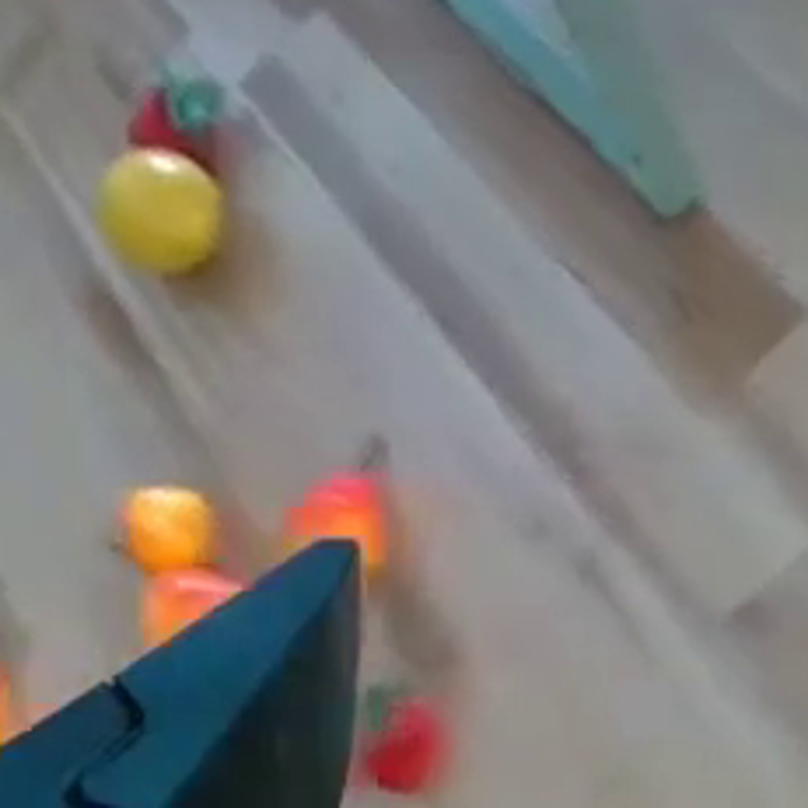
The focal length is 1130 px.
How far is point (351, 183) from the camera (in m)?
0.407
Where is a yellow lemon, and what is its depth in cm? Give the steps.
Pixel: (155, 190)
Edge pixels: (100, 198), (223, 223)
Size in the image = √((223 - 100)² + (223 - 198)²) = 126 px
Physical size ≈ 4.4 cm
Depth = focal length × physical size / size in the image = 1130 × 4.4 / 126 = 39.5 cm
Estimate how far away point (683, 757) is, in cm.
30.3
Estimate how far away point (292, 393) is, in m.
0.388
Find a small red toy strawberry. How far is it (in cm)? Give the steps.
Pixel: (404, 746)
Edge pixels: (397, 793), (413, 696)
Size in the image = √((413 - 397)² + (793 - 696)²) = 98 px
Physical size ≈ 2.7 cm
Depth = focal length × physical size / size in the image = 1130 × 2.7 / 98 = 31.1 cm
